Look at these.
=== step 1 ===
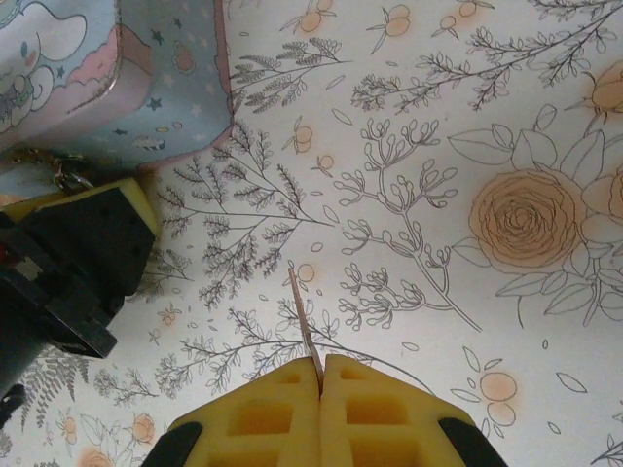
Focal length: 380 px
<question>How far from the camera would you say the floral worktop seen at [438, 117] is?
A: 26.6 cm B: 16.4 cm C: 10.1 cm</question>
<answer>B</answer>
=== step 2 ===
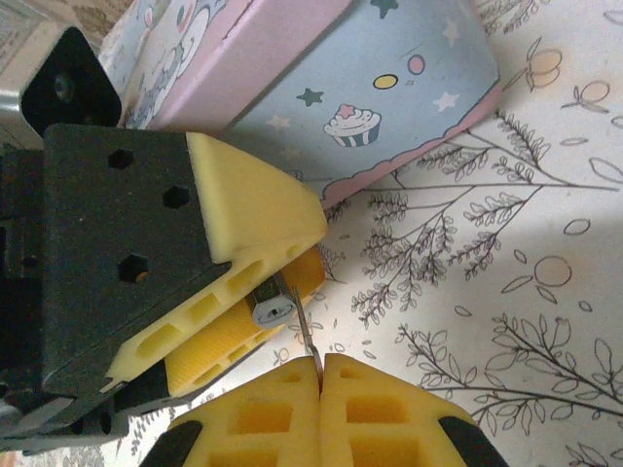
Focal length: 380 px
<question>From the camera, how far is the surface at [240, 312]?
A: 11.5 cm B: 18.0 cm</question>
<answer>A</answer>
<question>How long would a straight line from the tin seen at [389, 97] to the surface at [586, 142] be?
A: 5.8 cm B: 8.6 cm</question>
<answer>A</answer>
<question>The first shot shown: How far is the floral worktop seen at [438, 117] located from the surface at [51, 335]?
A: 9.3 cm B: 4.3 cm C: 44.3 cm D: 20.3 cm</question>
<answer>D</answer>
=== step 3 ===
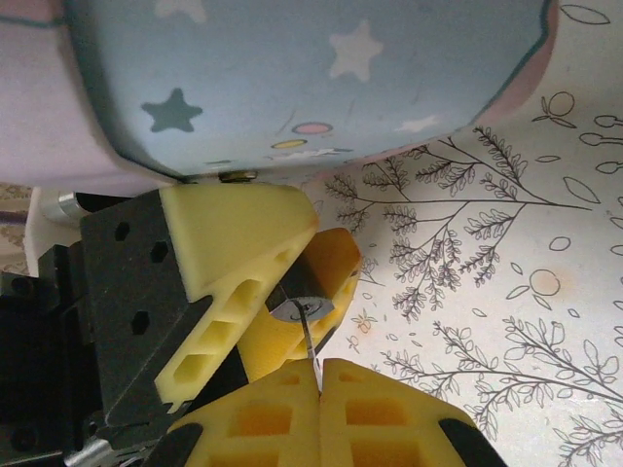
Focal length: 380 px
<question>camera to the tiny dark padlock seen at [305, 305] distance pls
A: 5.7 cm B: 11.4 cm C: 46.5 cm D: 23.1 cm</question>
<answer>B</answer>
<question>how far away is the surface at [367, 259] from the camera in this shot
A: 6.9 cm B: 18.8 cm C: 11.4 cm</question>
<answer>B</answer>
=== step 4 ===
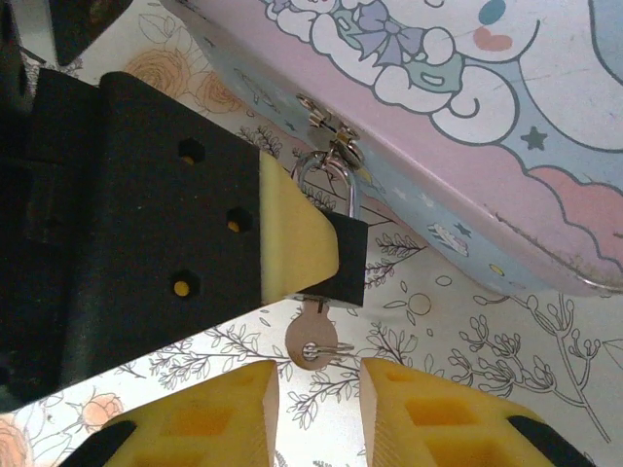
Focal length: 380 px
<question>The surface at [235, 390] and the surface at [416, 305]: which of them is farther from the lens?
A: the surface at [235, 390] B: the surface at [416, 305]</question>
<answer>B</answer>
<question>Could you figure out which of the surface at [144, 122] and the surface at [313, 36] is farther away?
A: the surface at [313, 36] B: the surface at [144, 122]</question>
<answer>A</answer>
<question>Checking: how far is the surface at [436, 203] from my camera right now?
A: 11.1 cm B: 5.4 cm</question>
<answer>A</answer>
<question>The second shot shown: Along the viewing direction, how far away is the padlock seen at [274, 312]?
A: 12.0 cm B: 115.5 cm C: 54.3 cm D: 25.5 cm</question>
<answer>A</answer>
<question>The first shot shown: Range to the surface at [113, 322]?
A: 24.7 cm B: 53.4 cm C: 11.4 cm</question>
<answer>A</answer>
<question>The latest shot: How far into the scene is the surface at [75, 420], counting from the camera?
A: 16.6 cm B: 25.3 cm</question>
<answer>A</answer>
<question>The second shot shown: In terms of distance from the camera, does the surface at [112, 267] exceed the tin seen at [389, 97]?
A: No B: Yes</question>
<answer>A</answer>
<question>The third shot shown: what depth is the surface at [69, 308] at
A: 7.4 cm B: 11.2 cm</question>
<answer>B</answer>
